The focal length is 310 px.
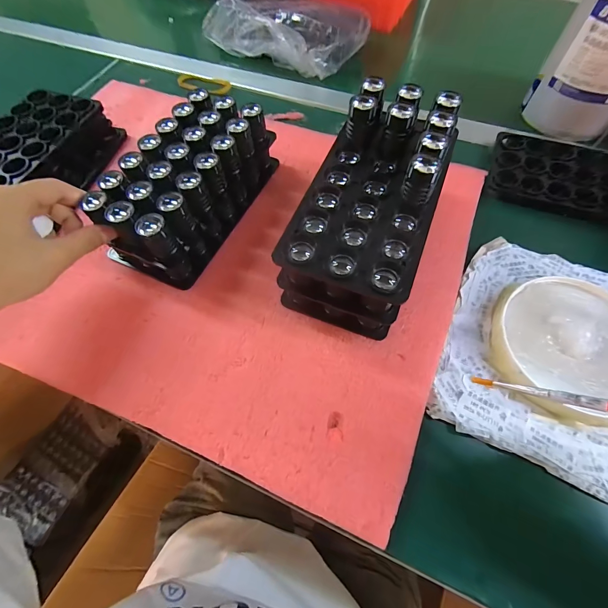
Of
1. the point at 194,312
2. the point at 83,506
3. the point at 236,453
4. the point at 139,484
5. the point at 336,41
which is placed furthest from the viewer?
the point at 83,506

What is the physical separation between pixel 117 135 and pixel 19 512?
0.957 metres

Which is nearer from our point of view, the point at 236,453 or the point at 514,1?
the point at 236,453

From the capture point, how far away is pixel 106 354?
0.271 m

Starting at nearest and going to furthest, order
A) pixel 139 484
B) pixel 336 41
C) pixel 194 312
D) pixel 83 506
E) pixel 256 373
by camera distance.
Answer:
pixel 256 373 < pixel 194 312 < pixel 336 41 < pixel 139 484 < pixel 83 506

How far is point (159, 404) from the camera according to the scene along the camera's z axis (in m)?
0.252

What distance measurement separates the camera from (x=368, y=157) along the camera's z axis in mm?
273

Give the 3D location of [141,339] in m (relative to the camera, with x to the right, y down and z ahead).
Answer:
(-0.145, 0.032, 0.278)

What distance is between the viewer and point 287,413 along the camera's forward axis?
0.245 metres

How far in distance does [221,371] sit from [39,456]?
3.151ft

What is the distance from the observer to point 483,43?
49.7cm

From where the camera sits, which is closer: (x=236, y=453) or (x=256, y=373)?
(x=236, y=453)

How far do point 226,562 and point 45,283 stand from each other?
0.352m

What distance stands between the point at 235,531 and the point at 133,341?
0.319 metres

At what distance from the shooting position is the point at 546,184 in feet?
1.112

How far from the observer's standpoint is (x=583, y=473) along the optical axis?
0.740 ft

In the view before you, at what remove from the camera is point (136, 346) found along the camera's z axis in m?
0.275

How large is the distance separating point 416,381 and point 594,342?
15.1 cm

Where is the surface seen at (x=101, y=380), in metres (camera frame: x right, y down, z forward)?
(-0.170, 0.064, 0.262)

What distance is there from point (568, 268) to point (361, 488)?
11.19 inches

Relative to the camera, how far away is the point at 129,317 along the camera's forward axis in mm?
285

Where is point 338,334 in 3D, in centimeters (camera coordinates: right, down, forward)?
(3.0, 2.7, 27.4)
